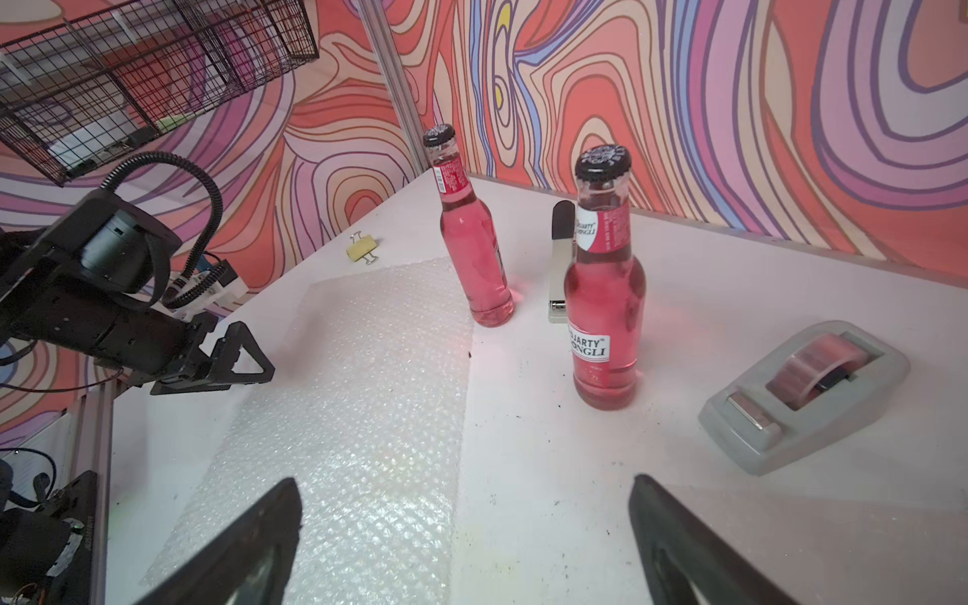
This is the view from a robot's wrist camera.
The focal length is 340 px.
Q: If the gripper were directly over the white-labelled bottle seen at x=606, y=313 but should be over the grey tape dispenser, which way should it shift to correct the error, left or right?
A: right
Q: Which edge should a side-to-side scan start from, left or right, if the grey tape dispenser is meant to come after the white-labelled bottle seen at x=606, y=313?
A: left
